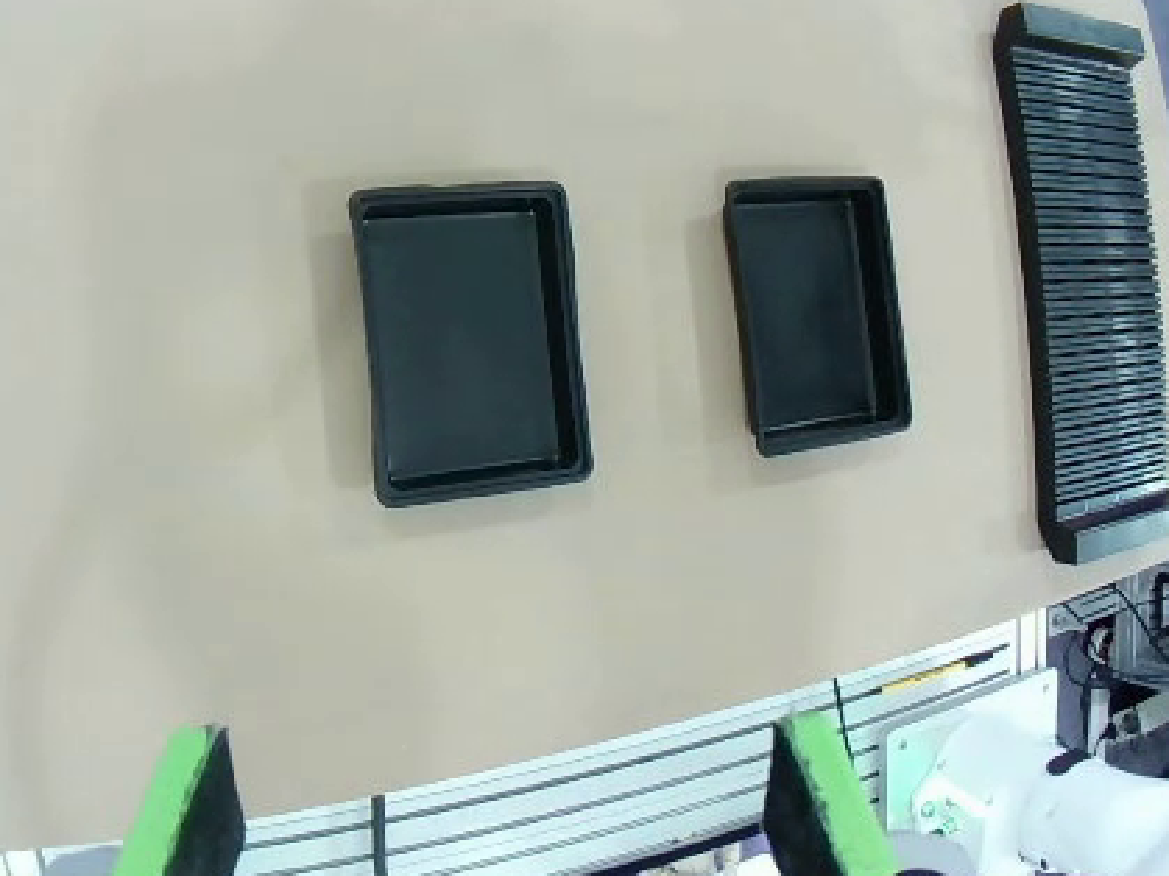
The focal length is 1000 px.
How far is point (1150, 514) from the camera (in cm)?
78.0
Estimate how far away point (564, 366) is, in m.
0.636
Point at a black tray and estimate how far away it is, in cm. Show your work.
Pixel: (481, 414)
Edge pixels: (457, 188), (484, 491)
Apparent size = √((484 − 457)² + (491 − 188)²) = 304 px
True size ≈ 18.8 cm
Distance = focal length × true size / apparent size = 1000 × 18.8 / 304 = 61.8 cm
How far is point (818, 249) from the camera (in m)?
0.710
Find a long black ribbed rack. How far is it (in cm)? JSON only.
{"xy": [1106, 497], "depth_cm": 78.7}
